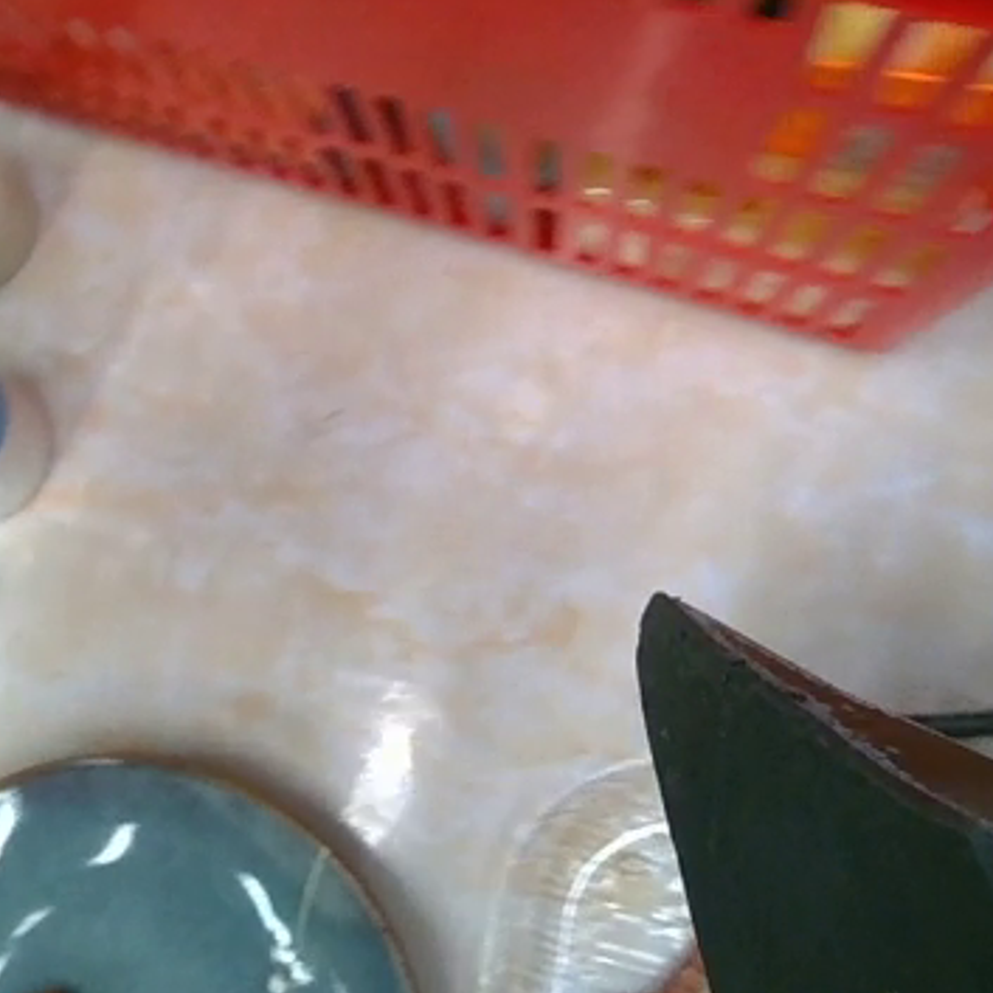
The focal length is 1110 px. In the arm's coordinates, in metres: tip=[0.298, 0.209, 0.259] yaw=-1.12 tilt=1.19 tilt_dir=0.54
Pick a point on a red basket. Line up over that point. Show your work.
Red basket: at (521, 29)
Going straight down, the gripper lands at: (455, 746)
Gap right in the picture ≈ 0.033 m
Gap up in the picture ≈ 0.146 m
Picture right, in the arm's axes = (cos(yaw), sin(yaw)) = (cos(-1.12), sin(-1.12)) = (0.436, -0.900)
Picture up, in the arm's axes = (-sin(yaw), cos(yaw)) = (0.900, 0.436)
Move = gap right * picture right + gap up * picture up = 0.033 * (0.436, -0.900) + 0.146 * (0.900, 0.436) = (0.146, 0.034) m
Goal = tip + move = (0.298, 0.209) + (0.146, 0.034) = (0.444, 0.243) m
Length of the move = sqrt(0.146^2 + 0.034^2) = 0.150 m
Lined up to begin with (within 0.02 m)? 0.150 >= 0.02, so no
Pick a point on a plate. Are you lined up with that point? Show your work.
Plate: at (142, 887)
Going straight down, the gripper lands at: (455, 746)
Gap right in the picture ≈ -0.107 m
Gap up in the picture ≈ -0.047 m
Picture right, in the arm's axes = (cos(yaw), sin(yaw)) = (cos(-1.12), sin(-1.12)) = (0.436, -0.900)
Picture up, in the arm's axes = (-sin(yaw), cos(yaw)) = (0.900, 0.436)
Move = gap right * picture right + gap up * picture up = -0.107 * (0.436, -0.900) + (-0.047) * (0.900, 0.436) = (-0.089, 0.076) m
Goal = tip + move = (0.298, 0.209) + (-0.089, 0.076) = (0.209, 0.285) m
Length of the move = sqrt((-0.089)^2 + 0.076^2) = 0.117 m
Lined up (within 0.02 m)? 0.117 >= 0.02, so no
